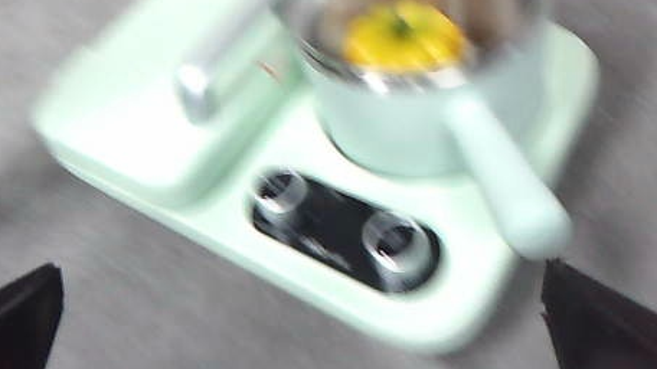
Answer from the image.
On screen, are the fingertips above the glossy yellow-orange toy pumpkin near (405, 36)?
No.
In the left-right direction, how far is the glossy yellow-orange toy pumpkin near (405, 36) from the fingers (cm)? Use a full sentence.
I need to move sideways to line up with the glossy yellow-orange toy pumpkin near (405, 36), and the move is 6.7 cm to the right.
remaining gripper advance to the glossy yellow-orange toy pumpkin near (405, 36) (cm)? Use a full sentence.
In the gripper's forward direction, the gap from the tips to the glossy yellow-orange toy pumpkin near (405, 36) measures 30.9 cm.
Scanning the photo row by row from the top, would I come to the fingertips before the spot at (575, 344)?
Yes.
